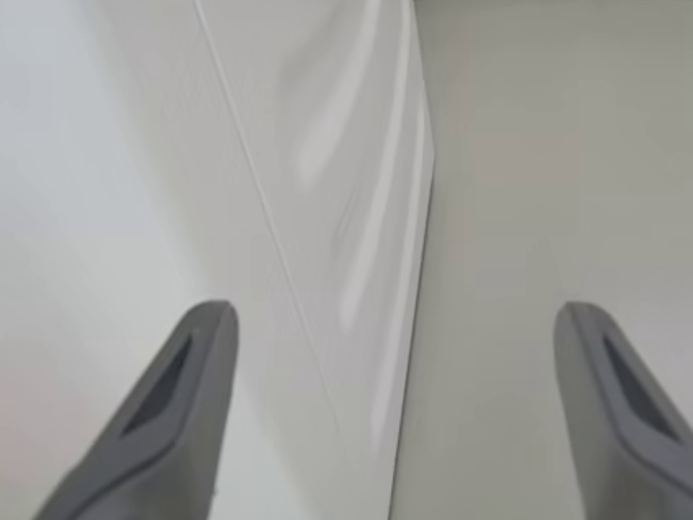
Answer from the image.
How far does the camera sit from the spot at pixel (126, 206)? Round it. From the lens, the spot at pixel (126, 206) is about 23 cm away.
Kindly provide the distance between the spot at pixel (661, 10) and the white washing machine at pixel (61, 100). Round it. From the spot at pixel (661, 10) to the white washing machine at pixel (61, 100) it is 88 cm.
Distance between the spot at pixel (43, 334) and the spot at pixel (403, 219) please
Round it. Straight-line distance, the spot at pixel (43, 334) to the spot at pixel (403, 219): 33 cm.
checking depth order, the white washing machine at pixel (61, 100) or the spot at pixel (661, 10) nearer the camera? Of the white washing machine at pixel (61, 100) and the spot at pixel (661, 10), the shallower in depth is the white washing machine at pixel (61, 100).
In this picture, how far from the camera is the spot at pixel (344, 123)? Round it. Measured from the camera, the spot at pixel (344, 123) is 41 cm away.
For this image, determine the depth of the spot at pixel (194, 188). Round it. The spot at pixel (194, 188) has a depth from the camera of 24 cm.
